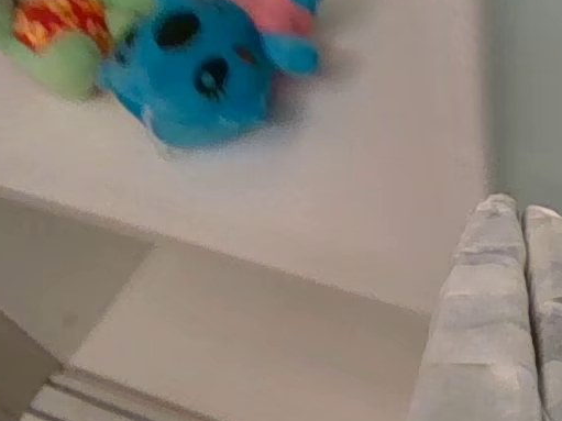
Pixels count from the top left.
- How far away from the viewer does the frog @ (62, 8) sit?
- It's about 63.1 cm away.
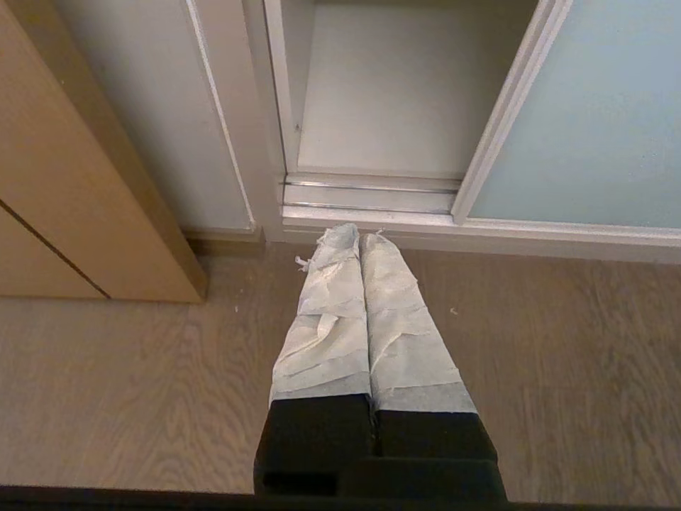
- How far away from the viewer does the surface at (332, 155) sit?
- It's about 80.6 cm away.
